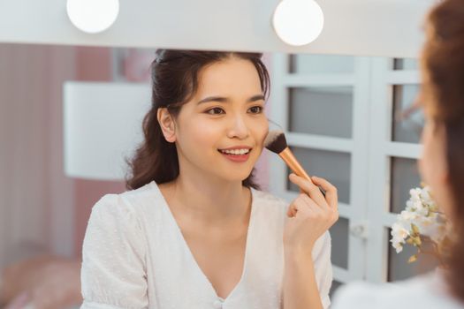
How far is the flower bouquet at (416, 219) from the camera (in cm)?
72.9
